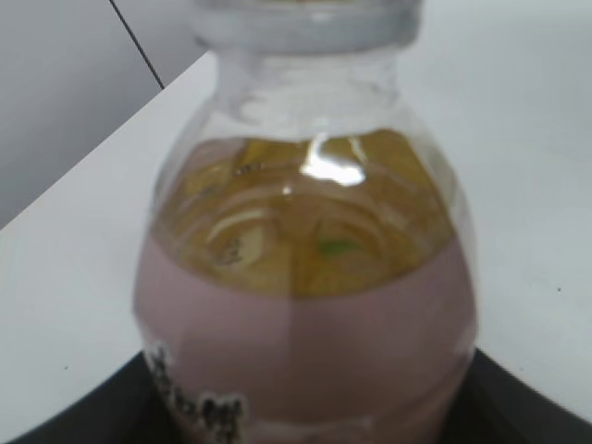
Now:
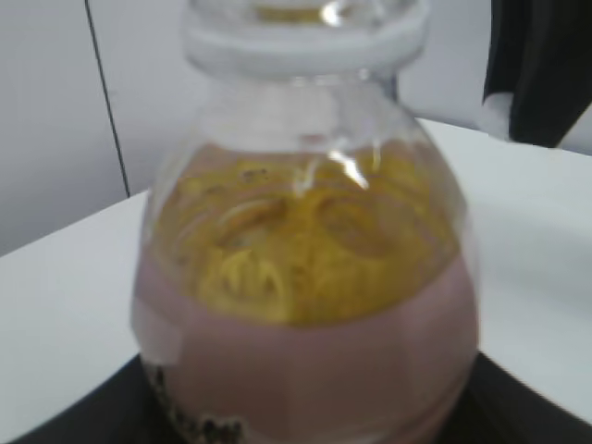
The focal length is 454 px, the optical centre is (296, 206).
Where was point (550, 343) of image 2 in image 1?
out of view
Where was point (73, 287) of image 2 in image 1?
[139, 189]
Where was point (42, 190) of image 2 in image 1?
[83, 108]
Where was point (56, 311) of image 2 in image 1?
[131, 213]
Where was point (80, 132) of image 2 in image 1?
[95, 40]
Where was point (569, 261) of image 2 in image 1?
out of view
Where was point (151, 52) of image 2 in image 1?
out of view
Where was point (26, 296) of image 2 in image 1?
[101, 207]
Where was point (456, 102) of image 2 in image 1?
out of view
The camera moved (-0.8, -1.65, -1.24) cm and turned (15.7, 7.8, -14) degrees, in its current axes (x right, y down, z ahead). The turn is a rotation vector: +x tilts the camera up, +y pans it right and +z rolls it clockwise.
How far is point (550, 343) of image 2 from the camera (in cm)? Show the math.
Match in image 1: out of view, so can't triangulate
Estimated depth ≈ 33.3 cm
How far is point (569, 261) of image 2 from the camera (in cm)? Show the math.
Match in image 1: out of view, so can't triangulate
Estimated depth ≈ 41.3 cm
